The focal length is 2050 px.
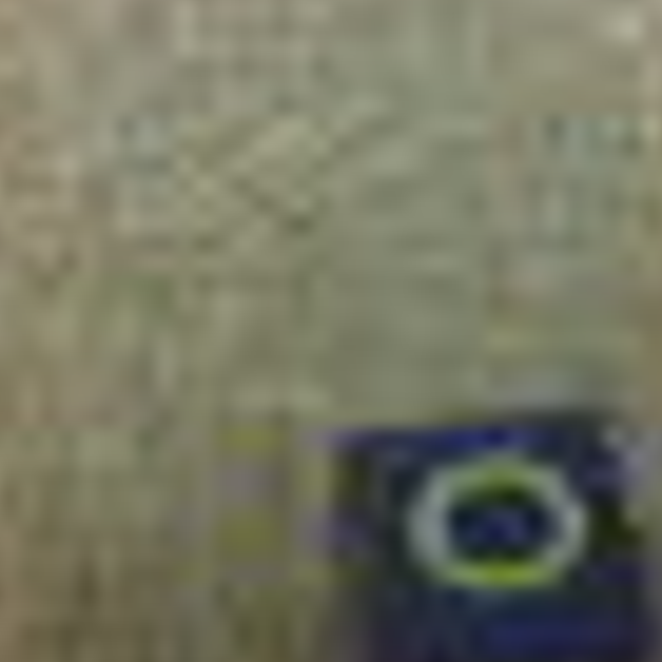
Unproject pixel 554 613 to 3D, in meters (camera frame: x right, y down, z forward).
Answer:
(0.028, 0.035, 0.253)

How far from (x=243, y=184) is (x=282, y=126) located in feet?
0.044

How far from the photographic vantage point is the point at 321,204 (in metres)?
0.327

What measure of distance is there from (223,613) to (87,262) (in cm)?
6.3

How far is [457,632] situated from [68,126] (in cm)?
12.3

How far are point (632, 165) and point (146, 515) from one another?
3.95 inches

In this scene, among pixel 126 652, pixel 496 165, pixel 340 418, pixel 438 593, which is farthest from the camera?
pixel 496 165

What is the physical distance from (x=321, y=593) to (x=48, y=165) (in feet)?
0.284

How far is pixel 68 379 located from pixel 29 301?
0.015 m

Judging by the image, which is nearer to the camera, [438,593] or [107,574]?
[438,593]

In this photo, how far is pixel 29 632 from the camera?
286mm

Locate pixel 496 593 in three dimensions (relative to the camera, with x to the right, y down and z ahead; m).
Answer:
(0.021, 0.033, 0.254)

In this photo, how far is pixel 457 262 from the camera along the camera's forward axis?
0.322 metres

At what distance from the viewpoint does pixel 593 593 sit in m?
0.255

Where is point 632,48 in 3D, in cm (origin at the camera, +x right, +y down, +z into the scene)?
(5.1, -4.8, 34.7)

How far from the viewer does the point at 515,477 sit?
0.263 meters

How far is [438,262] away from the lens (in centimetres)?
32.2

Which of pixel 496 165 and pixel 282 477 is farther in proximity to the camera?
pixel 496 165

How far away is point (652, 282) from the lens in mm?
322

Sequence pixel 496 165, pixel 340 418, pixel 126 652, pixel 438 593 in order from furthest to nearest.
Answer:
pixel 496 165, pixel 340 418, pixel 126 652, pixel 438 593

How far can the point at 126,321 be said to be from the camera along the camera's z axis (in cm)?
31.4

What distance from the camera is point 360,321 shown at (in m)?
0.316

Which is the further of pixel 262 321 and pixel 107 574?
pixel 262 321
